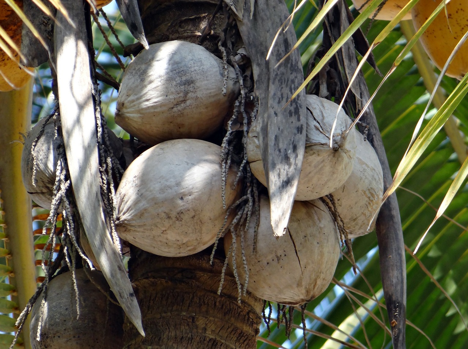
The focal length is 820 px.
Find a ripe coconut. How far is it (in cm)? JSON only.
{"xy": [173, 198], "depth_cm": 132.2}
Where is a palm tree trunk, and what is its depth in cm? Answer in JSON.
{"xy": [190, 305], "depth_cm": 140.4}
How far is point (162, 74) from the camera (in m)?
1.395
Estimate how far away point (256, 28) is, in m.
1.411
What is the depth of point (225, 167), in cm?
134.3
